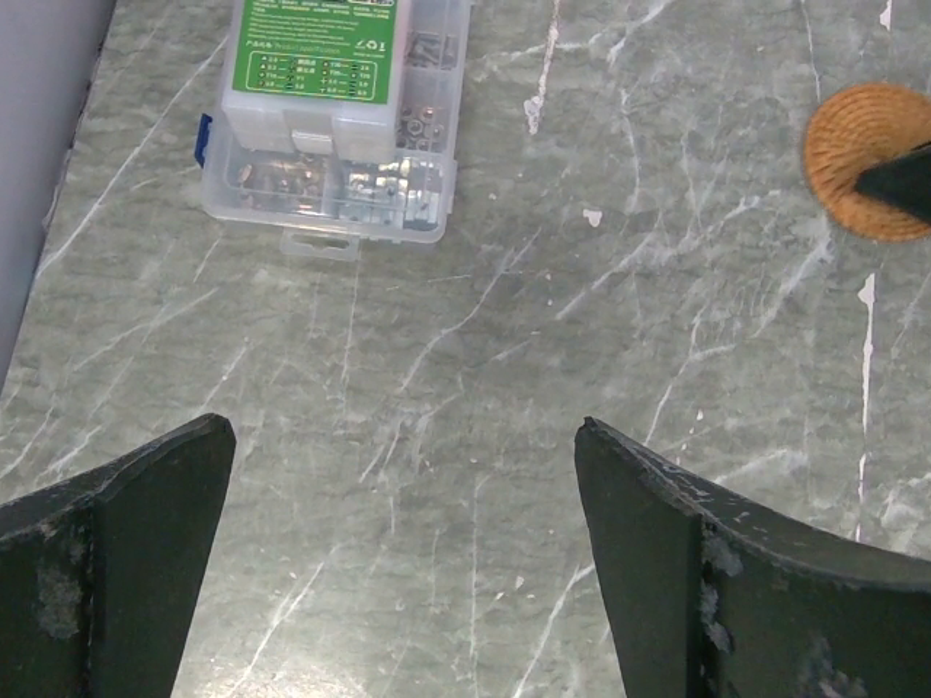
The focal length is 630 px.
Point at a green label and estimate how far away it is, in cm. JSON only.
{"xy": [313, 42], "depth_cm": 30.6}
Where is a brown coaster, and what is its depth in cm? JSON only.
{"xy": [879, 119], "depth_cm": 40.0}
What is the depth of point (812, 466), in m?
0.368
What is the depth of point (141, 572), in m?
0.102
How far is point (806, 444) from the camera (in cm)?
37.0
